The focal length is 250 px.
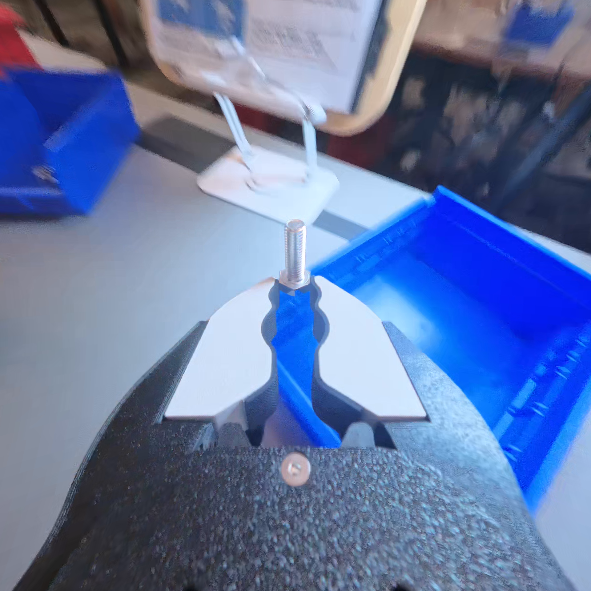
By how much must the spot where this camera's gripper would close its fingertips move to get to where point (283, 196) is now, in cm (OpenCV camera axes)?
(-2.1, -16.9, 29.8)

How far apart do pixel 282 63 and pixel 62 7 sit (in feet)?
17.856

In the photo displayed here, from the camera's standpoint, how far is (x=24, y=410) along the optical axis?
25.2 centimetres

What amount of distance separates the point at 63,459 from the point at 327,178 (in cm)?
52.6

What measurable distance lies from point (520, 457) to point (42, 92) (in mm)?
881

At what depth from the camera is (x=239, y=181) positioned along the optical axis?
460 millimetres

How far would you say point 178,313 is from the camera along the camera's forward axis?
0.315 meters

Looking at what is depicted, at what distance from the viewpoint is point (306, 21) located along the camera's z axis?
0.252 m

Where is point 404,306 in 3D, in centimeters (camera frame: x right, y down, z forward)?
(14.5, 1.5, 33.1)

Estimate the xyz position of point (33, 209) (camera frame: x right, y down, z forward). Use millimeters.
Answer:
(-396, -129, 374)

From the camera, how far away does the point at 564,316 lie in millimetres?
270

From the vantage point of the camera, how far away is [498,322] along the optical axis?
324 millimetres

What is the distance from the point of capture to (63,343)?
0.289 metres

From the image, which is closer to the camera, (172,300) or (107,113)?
(172,300)

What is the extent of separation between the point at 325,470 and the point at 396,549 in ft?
0.050

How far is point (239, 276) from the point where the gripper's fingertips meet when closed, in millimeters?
220

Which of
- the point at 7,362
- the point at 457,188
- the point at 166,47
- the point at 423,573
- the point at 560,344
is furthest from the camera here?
the point at 457,188

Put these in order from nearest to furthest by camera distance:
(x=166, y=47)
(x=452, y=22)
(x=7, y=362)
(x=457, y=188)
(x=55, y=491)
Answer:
(x=55, y=491)
(x=7, y=362)
(x=166, y=47)
(x=452, y=22)
(x=457, y=188)

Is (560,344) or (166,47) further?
(166,47)

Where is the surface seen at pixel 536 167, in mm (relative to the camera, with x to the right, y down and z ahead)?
(989, -527, 1020)

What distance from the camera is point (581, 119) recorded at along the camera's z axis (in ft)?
2.631

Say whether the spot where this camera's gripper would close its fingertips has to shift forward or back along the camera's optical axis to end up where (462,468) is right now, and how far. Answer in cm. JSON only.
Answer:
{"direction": "back", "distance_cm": 9.1}

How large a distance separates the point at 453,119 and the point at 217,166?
2156 mm

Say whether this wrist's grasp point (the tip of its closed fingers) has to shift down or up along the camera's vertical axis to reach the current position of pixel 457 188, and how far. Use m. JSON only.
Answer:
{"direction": "up", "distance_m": 0.683}

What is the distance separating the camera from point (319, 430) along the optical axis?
205mm

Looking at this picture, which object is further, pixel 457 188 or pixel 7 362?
pixel 457 188

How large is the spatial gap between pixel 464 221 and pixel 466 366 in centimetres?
17.3
